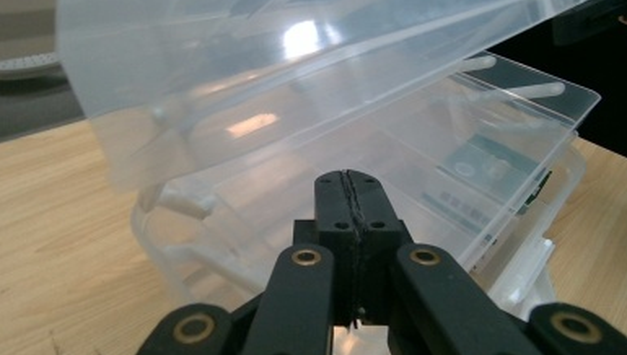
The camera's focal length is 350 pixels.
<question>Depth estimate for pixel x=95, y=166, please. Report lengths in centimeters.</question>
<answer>approximately 37.5 cm</answer>
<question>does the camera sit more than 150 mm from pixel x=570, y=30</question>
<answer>yes</answer>
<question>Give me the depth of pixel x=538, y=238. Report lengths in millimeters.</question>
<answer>approximately 227 mm</answer>
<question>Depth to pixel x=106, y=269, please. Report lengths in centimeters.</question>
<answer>approximately 28.6 cm</answer>
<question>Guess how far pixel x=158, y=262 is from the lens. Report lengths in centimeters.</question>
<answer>approximately 28.6 cm</answer>
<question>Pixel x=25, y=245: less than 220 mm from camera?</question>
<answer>no</answer>
